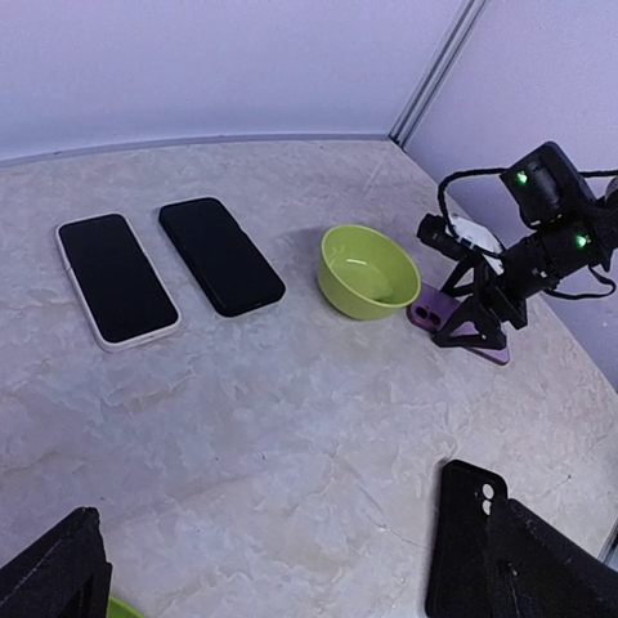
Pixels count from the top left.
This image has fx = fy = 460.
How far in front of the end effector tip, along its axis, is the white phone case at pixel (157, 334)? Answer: 25.7cm
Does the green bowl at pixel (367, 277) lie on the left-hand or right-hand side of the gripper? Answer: right
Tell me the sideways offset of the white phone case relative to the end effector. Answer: 10.9cm to the left
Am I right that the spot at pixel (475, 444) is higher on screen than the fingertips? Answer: yes
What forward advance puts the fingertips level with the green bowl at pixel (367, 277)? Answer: 40.0cm
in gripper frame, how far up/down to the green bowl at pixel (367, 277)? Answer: 10.0cm down
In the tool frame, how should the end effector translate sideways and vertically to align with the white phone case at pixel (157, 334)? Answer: 10.9cm to the left and 9.1cm down
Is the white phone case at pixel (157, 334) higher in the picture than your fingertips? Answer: yes
